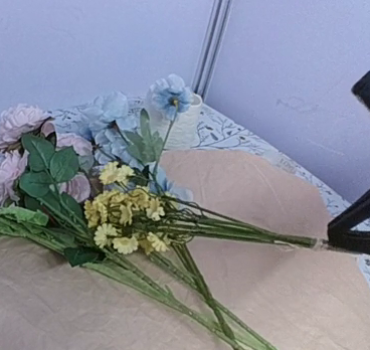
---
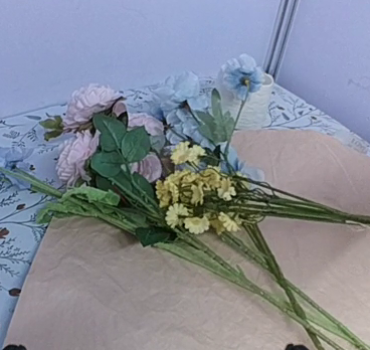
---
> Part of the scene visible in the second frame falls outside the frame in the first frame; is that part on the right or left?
left
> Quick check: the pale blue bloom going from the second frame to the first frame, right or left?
left
